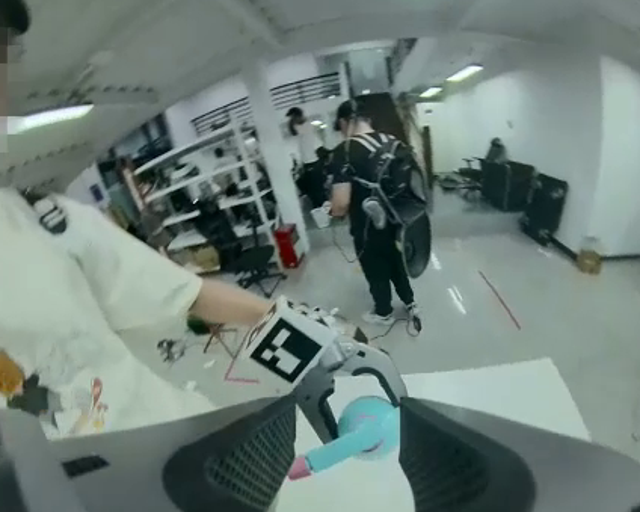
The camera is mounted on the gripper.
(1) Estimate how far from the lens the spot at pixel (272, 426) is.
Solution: About 0.08 m.
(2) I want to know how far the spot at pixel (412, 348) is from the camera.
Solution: About 1.52 m.
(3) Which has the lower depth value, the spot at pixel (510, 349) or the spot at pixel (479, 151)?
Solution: The spot at pixel (510, 349).
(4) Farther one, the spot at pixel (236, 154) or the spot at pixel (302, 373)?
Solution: The spot at pixel (236, 154).
